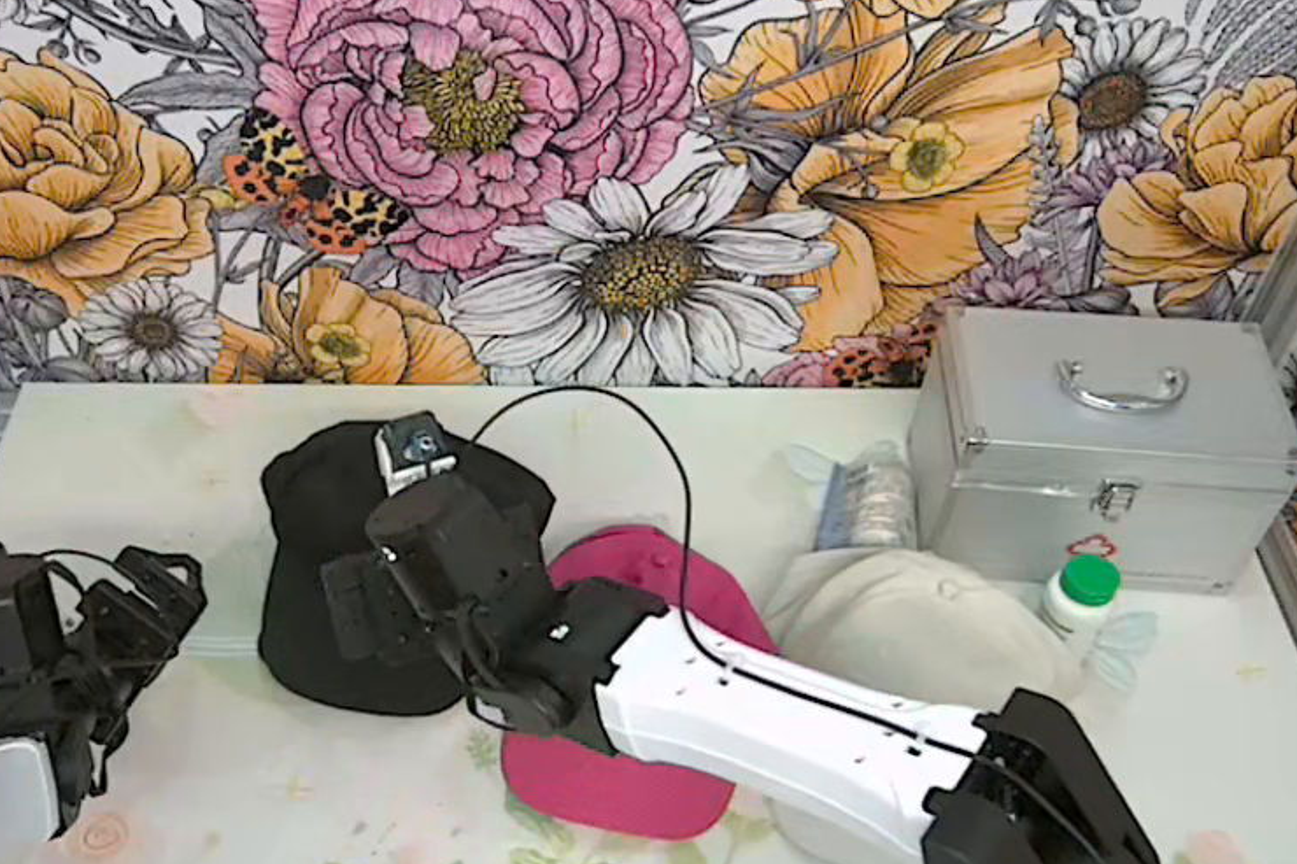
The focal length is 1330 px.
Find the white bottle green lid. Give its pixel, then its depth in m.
(1085, 589), 0.982 m
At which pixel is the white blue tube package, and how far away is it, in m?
(870, 502), 1.135 m
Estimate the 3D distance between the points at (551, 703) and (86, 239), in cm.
70.6
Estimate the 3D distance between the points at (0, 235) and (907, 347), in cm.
81.6
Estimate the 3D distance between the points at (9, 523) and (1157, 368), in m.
0.954
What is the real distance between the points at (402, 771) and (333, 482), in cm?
22.5
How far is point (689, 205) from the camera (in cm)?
111.6
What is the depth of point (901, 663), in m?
0.905
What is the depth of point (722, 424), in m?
1.274
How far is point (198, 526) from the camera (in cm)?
114.4
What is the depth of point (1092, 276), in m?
1.184
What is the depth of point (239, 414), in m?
1.241
